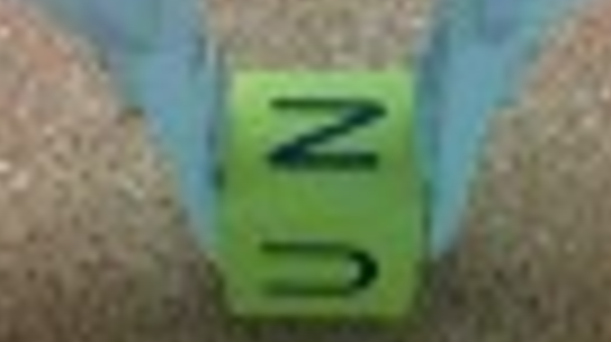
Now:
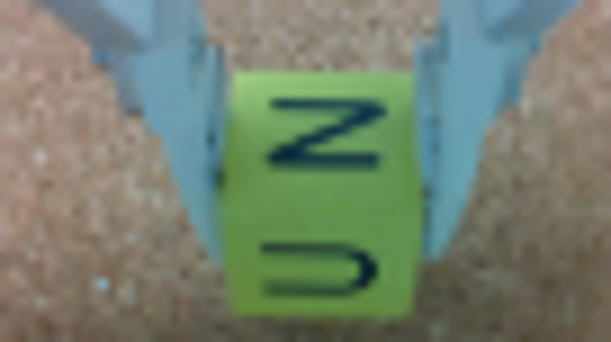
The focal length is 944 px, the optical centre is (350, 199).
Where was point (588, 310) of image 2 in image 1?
[485, 334]
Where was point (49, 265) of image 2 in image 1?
out of view
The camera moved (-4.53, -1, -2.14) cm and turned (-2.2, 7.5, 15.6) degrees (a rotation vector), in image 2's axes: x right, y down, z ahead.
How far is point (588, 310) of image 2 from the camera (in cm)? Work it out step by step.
Match in image 1: (485, 334)
Lens distortion: small
With the camera's turn undone = (485, 334) rotated by (2.2, -7.5, -15.6) degrees = (388, 272)
Shift in x = 388 - 588 = -200 px
Pixels from centre = 388 - 350 = 38 px
Depth = (focal length · move right - pixels from centre · move ahead) / shift = (944 · (-4.53) - 38 · (-2.14)) / (-200) = (-4276.32 - (-81.32)) / (-200) = -4195 / (-200) = 21.0 cm
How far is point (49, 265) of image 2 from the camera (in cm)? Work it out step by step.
Match in image 1: out of view, so can't triangulate
Depth ≈ 22.4 cm
